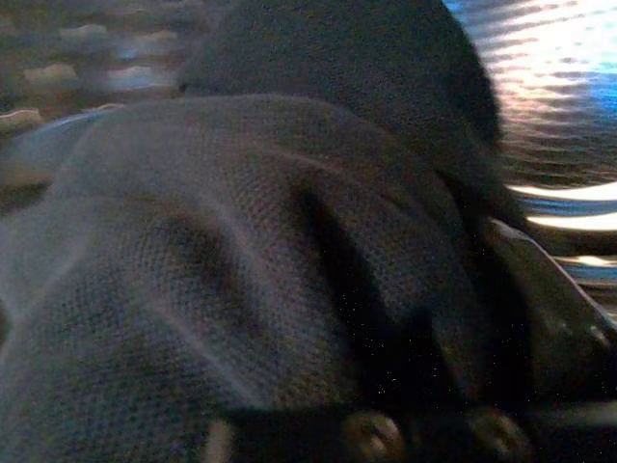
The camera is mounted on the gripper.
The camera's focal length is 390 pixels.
is the camera less than 4 centimeters away from the surface at (322,126)
Answer:
nope
distance from camera to the surface at (103,334), in cm?
Answer:
6.5
Tell me if the surface at (498,265) is nearer to the camera than 3.7 centimeters.
Answer:
nope
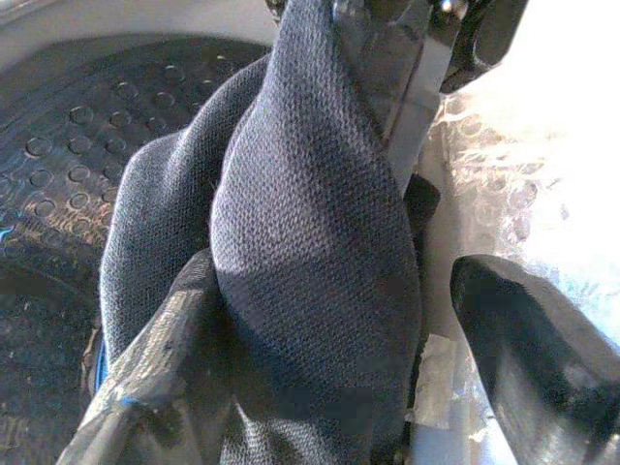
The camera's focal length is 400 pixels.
is the camera less than 30 centimeters away from the surface at (488,157)
Answer:
yep
distance from camera to the surface at (549,277), in cm?
Answer:
10.6
Tell me if the surface at (162,184) is nearer to the camera than 6.9 centimeters.
Answer:
nope
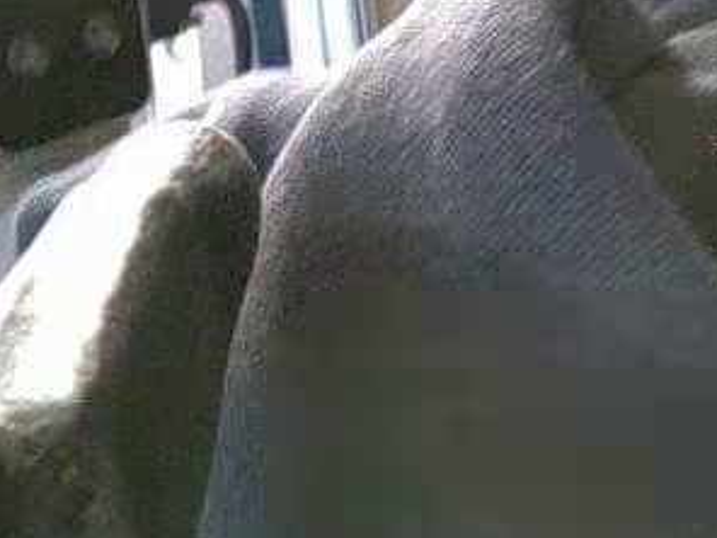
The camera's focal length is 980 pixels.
is the camera less than 20 centimeters away from the surface at (446,144)
Answer:
yep
distance from camera to the surface at (325,495), in cm?
Answer:
10.2
Tell me if the surface at (325,316) is nearer to the camera than 21 centimeters.
Answer:
yep
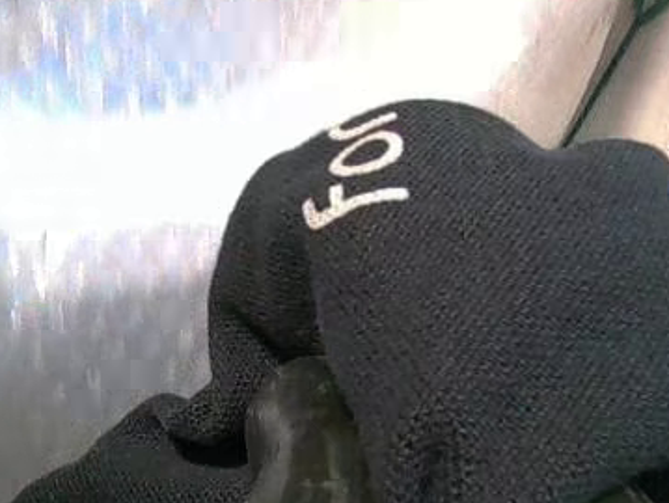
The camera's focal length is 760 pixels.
is the camera less than 10 centimeters away from the surface at (194,129)
Answer:
nope
distance from camera to the surface at (645,380), in cm?
Answer:
6.8
Tell me if the surface at (321,207) is nearer to the camera than 5 centimeters.
Answer:
nope
